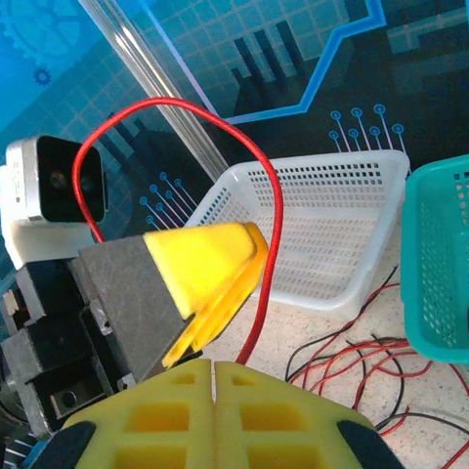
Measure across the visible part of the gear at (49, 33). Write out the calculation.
True size: about 12.6 cm
Endpoints: (4, 33), (79, 33)
Size in pixels = 79 - 4 = 75 px
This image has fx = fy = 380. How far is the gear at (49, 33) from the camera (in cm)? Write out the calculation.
Depth = focal length * true size / size in pixels = 380 * 12.6 / 75 = 63.8 cm
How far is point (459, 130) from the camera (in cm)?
53.2
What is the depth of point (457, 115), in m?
0.518
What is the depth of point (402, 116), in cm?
56.5
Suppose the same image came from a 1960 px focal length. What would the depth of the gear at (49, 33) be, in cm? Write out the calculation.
Depth = focal length * true size / size in pixels = 1960 * 12.6 / 75 = 329.3 cm
